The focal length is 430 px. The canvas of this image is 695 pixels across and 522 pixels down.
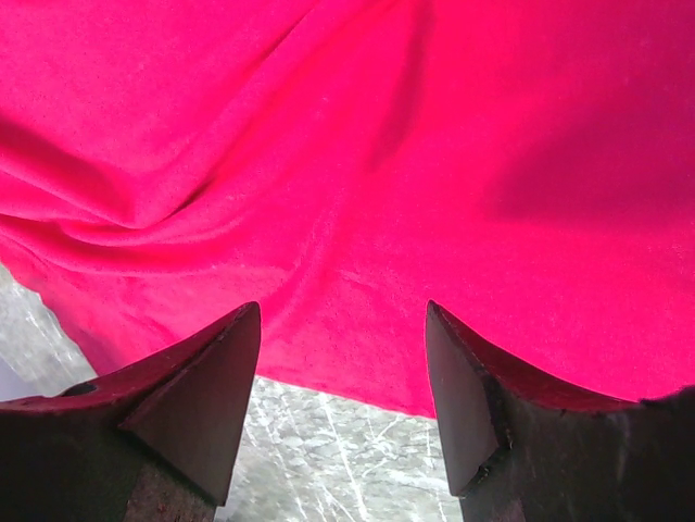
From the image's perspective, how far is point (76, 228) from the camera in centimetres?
30.4

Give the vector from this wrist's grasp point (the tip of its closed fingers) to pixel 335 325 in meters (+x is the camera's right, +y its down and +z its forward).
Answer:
(-0.007, 0.019, 0.093)

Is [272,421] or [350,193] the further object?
[272,421]

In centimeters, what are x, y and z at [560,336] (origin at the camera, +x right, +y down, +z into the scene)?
(8.6, 3.3, 17.9)

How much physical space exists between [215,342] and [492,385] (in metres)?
0.07

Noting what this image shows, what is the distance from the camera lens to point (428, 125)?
0.509 feet

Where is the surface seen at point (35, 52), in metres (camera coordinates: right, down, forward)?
(-0.175, -0.112, 0.230)

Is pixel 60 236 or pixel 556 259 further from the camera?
pixel 60 236

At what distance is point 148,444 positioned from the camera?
0.07m

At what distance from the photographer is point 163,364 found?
90mm

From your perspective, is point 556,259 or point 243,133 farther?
point 243,133

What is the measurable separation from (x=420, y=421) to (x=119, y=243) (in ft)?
0.73

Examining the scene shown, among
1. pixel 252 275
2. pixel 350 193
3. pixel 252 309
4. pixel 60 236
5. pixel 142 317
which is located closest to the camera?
pixel 252 309

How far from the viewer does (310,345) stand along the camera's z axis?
0.864ft

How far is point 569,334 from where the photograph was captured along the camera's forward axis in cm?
17.6

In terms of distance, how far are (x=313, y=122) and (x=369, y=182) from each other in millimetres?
34

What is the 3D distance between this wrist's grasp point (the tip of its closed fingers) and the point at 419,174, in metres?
0.06

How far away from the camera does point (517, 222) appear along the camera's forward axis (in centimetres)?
16.0

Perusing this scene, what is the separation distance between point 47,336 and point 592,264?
1.918ft

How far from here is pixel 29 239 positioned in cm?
32.8

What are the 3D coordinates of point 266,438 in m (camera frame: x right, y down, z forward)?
(-0.080, 0.161, 0.380)

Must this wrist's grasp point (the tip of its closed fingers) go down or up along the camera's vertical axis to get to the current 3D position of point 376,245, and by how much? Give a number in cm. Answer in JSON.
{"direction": "up", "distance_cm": 2.5}

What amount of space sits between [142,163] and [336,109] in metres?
0.13

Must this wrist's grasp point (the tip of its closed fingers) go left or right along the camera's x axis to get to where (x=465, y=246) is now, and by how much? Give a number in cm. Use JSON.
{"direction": "right", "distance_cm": 5.0}

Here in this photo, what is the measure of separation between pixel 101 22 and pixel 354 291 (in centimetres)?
17.4

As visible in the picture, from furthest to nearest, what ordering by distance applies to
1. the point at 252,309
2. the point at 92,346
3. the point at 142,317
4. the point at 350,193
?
the point at 92,346 → the point at 142,317 → the point at 350,193 → the point at 252,309

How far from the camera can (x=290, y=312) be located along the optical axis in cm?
25.2
